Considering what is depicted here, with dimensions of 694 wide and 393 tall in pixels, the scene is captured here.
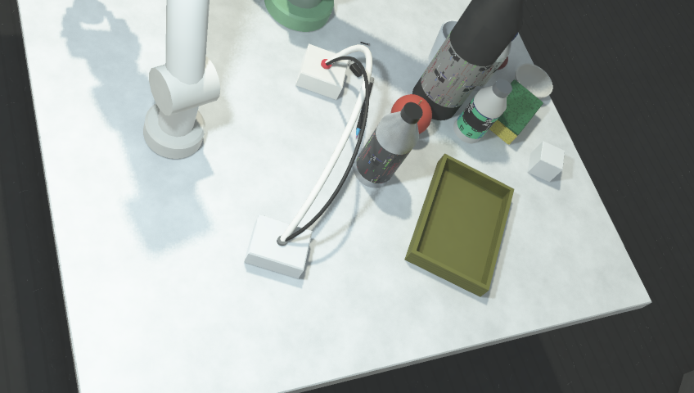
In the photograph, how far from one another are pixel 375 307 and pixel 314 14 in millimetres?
532

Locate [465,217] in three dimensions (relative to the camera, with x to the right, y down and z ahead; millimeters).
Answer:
(196, 35, 1216)

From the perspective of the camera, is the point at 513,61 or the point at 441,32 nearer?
the point at 441,32

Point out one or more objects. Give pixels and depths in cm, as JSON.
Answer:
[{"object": "bottle", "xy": [388, 146], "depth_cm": 109.3}, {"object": "tray", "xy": [461, 226], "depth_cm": 120.4}]

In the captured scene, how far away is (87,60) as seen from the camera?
3.701 ft

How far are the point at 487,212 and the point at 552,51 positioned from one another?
1.447 m

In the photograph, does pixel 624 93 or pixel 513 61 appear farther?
pixel 624 93

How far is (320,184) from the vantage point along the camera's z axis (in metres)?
1.053

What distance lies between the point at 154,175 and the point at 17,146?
0.802 m

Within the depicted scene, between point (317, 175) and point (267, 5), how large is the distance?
342mm

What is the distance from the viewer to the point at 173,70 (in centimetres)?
96.1

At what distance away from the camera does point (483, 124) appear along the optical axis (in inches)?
49.33

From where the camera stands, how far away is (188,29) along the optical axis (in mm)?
910

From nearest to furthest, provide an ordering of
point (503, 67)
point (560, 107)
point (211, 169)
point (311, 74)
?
point (211, 169), point (311, 74), point (503, 67), point (560, 107)

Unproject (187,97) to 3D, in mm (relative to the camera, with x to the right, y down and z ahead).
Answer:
(-214, -132, 981)

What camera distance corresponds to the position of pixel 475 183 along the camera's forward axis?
125.9cm

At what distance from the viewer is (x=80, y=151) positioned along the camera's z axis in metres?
1.050

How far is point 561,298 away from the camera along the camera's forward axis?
3.949 feet
